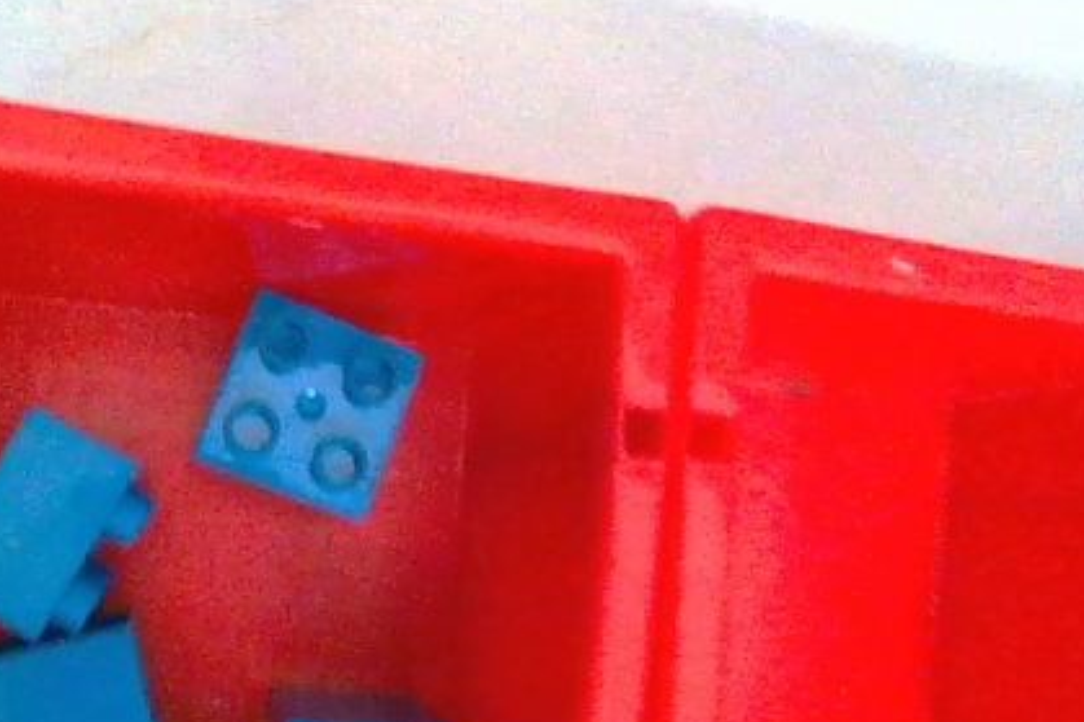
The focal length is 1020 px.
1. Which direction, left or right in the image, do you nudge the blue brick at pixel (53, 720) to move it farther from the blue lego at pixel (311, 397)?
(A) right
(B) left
(B)
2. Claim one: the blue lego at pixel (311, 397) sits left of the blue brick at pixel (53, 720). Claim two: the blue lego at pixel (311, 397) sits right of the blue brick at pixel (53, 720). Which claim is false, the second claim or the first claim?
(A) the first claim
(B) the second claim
(A)
